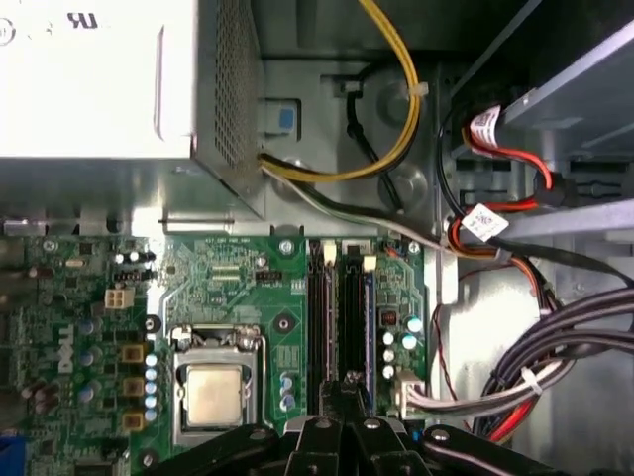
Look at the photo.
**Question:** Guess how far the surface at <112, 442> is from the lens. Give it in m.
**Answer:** 0.216 metres

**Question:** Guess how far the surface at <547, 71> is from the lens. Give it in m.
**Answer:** 0.143 metres

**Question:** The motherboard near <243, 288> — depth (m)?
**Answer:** 0.222 metres

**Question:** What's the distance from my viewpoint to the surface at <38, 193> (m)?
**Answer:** 0.131 metres

